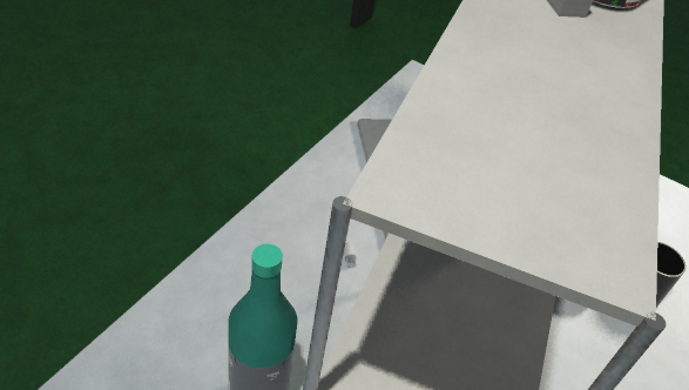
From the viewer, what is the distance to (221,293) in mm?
969

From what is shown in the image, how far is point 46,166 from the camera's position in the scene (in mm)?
1942

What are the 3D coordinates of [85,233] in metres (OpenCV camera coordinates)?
(-0.694, 0.103, 1.785)

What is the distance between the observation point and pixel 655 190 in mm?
340

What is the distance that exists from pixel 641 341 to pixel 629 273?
0.032m

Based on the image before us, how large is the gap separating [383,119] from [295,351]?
558mm

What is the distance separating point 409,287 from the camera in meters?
0.518

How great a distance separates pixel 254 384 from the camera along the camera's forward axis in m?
0.751

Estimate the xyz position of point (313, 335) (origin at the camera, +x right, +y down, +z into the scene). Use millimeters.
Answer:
(-18, 82, 378)

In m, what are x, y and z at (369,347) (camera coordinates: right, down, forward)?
(0.019, 0.113, 0.474)

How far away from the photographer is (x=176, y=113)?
2183 millimetres

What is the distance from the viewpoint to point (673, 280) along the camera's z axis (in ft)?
3.215

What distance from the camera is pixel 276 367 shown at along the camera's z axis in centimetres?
73.3

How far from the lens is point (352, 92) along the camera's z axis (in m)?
2.398
